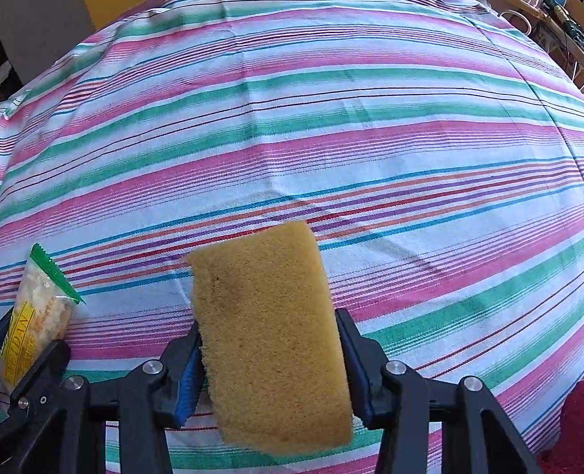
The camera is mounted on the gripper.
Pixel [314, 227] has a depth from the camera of 5.6 inches.
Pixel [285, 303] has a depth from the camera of 3.4 inches.
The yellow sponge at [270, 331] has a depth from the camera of 3.3 inches.
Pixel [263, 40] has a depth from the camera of 7.9 inches.
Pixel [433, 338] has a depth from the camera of 4.8 inches.
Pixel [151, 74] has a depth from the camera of 7.5 inches.
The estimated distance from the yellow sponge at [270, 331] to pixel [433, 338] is 3.6 inches.
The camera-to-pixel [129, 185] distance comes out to 6.0 inches.
